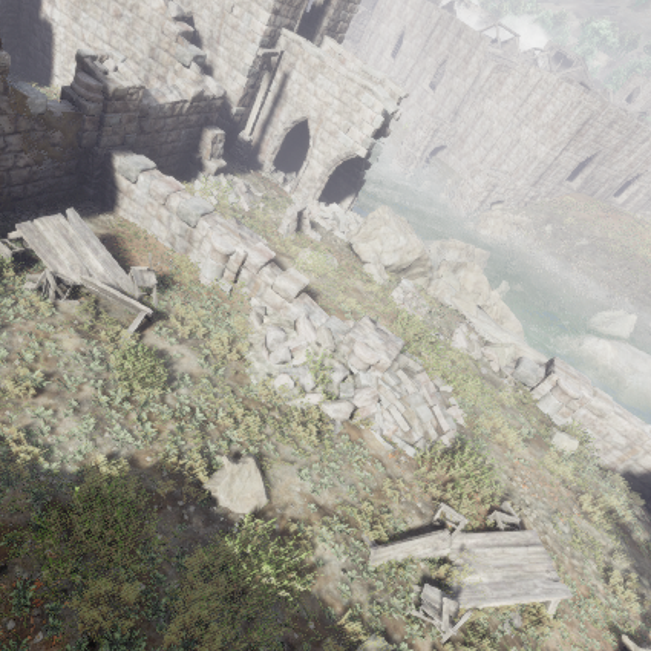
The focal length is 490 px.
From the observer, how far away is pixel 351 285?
55.1 ft

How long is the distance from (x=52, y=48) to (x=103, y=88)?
955 centimetres

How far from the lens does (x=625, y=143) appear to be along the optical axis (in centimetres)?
4350

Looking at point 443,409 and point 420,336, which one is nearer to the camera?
point 443,409

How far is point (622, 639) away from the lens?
955 centimetres

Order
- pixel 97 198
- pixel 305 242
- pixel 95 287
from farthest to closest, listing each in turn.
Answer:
pixel 305 242, pixel 97 198, pixel 95 287

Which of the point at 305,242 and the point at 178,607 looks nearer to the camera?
the point at 178,607

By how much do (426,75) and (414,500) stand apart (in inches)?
1976

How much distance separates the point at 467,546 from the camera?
9937mm

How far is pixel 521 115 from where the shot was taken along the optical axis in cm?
4254

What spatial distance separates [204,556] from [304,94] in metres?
19.1

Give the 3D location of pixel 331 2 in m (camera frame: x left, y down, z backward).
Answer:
(-0.10, -14.06, -22.17)

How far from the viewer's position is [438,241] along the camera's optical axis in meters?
30.2

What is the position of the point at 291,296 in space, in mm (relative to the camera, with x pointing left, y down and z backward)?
(952, -739, -12856)

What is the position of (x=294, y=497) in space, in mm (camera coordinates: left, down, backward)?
(622, 3268, -9182)

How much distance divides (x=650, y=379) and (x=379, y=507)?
23495 millimetres

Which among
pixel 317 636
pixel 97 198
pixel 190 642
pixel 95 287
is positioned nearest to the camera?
pixel 190 642

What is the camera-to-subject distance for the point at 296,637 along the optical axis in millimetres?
7219

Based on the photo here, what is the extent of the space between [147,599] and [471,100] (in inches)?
1915

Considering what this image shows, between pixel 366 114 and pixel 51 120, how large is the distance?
39.9ft

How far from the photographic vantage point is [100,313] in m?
10.7

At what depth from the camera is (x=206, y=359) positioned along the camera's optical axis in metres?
11.0

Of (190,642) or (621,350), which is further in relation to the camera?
(621,350)
